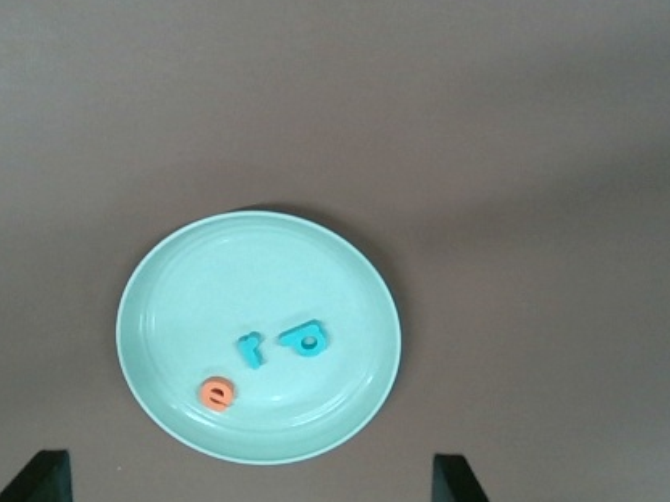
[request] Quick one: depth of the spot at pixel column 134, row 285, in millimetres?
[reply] Looks like 420 millimetres.
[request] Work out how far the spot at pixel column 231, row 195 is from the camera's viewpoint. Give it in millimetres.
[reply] The camera is 419 millimetres from the spot at pixel column 231, row 195.
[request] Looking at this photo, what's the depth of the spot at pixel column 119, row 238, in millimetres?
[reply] Its depth is about 428 millimetres.
